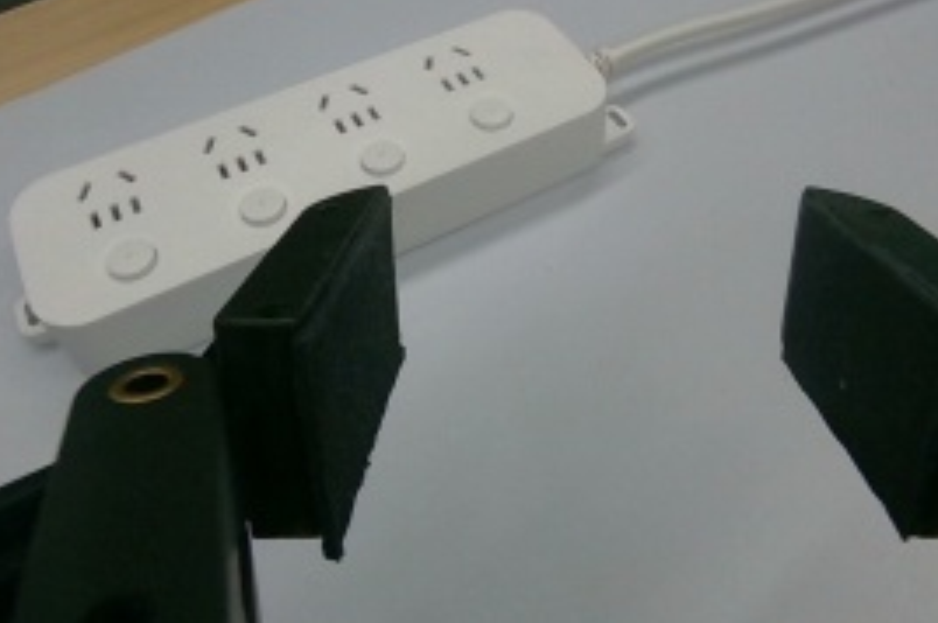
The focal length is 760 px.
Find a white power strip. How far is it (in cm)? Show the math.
Position in the image: (306, 173)
Edges: (25, 295), (604, 85)
Size in the image = sqrt((604 - 25)**2 + (295 - 85)**2) = 616 px
True size ~ 19.8 cm
Depth = focal length * true size / size in the image = 760 * 19.8 / 616 = 24.4 cm
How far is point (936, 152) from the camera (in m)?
0.308
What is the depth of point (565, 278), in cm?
27.2
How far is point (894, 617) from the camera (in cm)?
20.4
